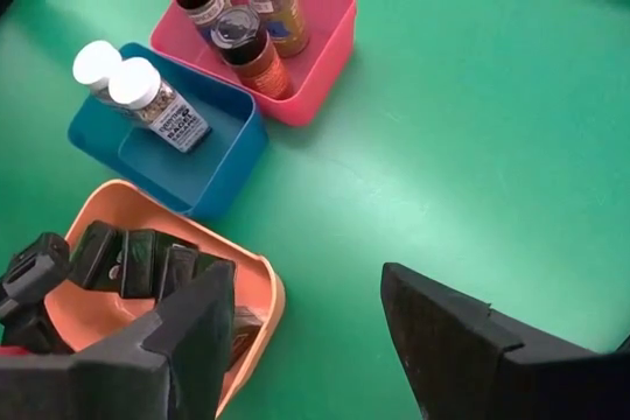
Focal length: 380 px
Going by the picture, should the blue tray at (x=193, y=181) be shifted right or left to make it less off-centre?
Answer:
right
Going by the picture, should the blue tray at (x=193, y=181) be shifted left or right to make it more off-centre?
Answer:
left
